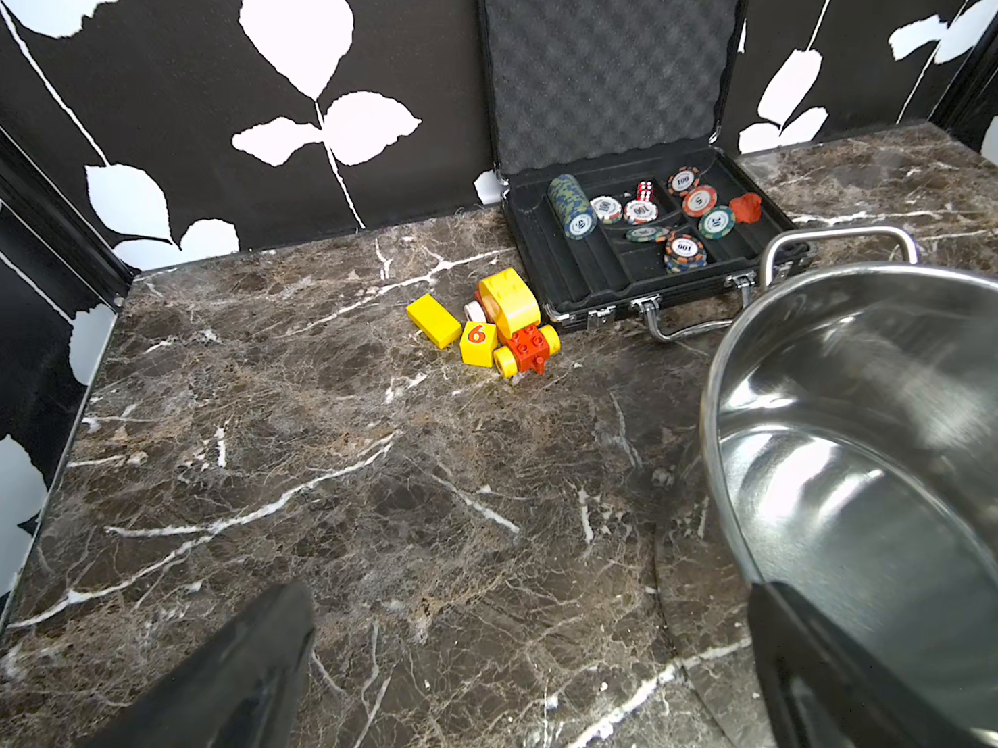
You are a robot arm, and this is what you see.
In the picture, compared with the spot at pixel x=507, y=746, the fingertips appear higher.
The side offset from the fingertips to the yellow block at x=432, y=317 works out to 9.6 centimeters left.
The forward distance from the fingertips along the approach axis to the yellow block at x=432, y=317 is 36.2 centimeters.
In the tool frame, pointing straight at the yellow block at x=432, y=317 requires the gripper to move down.
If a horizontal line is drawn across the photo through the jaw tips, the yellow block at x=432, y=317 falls above it.
